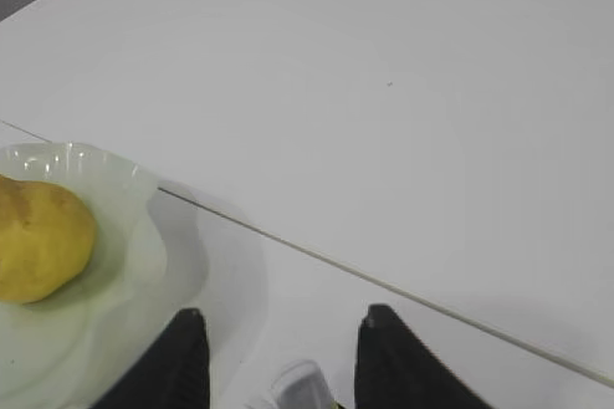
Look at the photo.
**Tell me the along-axis distance from the gripper's tips to the pear. A rough figure will do. Answer in a sentence.**
The gripper's remaining advance to be level with the pear is 20 cm.

**For alignment with the pear, what lateral step should the arm take? A rough figure will do. Answer in a sentence.**
The left-right offset of the pear with respect to the end effector is 13 cm to the left.

